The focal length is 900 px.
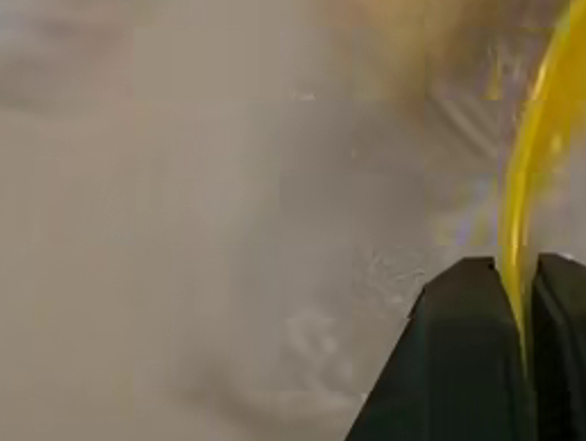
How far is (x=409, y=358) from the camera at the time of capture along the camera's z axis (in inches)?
2.90

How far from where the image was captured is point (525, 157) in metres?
0.095

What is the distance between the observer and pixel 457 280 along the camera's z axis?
8.4 cm

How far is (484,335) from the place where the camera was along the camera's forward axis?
0.075 meters

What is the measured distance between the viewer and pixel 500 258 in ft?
0.295
